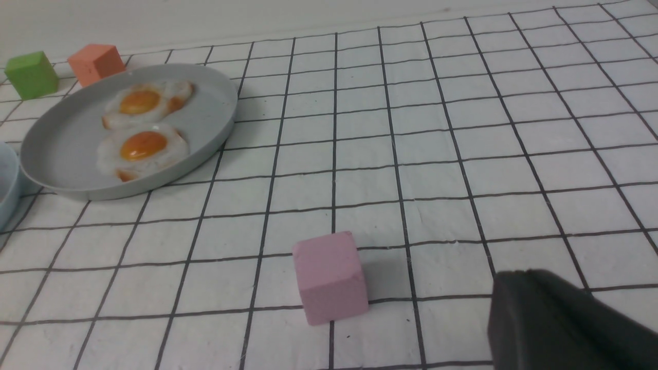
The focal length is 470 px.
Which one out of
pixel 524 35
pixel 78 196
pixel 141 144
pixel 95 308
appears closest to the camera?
pixel 95 308

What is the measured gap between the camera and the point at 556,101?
396mm

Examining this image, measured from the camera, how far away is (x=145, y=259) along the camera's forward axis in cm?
31.6

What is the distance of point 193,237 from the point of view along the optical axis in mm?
326

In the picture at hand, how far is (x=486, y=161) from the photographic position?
1.150ft

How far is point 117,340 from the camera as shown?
0.272 metres

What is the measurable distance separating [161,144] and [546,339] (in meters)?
0.371

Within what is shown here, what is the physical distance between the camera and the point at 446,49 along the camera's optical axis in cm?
48.4

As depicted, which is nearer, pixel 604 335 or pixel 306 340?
pixel 604 335

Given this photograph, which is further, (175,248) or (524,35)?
(524,35)

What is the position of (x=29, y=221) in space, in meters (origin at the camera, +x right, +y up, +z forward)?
(-0.237, -0.021, 0.358)

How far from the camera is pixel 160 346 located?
10.48 inches

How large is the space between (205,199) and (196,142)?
7.4 centimetres

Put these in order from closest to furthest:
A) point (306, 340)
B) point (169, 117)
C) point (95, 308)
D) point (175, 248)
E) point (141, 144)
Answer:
point (306, 340) → point (95, 308) → point (175, 248) → point (141, 144) → point (169, 117)

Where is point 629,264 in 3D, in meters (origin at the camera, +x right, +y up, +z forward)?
(0.168, -0.041, 0.271)

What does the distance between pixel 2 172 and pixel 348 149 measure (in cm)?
29.5

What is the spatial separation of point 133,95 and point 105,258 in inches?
7.86

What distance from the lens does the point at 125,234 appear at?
1.103 feet

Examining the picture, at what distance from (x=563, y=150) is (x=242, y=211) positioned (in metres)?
0.242

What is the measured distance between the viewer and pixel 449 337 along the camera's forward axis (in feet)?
0.821

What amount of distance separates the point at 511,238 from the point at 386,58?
0.259 meters

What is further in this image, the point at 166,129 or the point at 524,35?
the point at 524,35

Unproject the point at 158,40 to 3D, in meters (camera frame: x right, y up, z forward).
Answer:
(-0.217, 0.184, 0.563)
